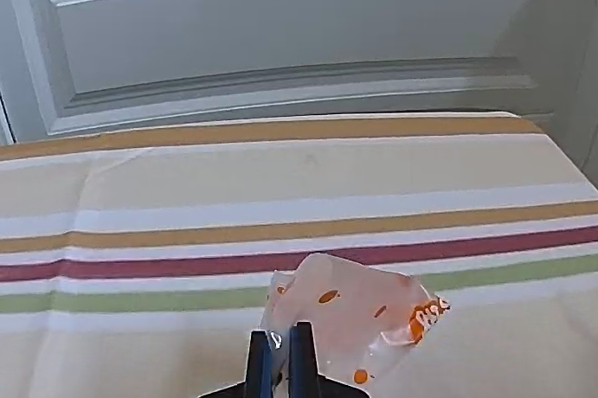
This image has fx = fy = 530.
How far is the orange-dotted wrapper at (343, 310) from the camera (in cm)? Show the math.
Real span ≈ 4.6 cm
Opposite edges: (284, 272), (407, 351)
Apparent span = √((407 − 284)² + (351 − 272)²) = 146 px
Distance = focal length × real span / apparent span = 530 × 4.6 / 146 = 16.7 cm
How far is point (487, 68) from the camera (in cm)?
67.4
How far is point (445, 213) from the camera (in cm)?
26.0
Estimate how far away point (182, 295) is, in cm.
22.3
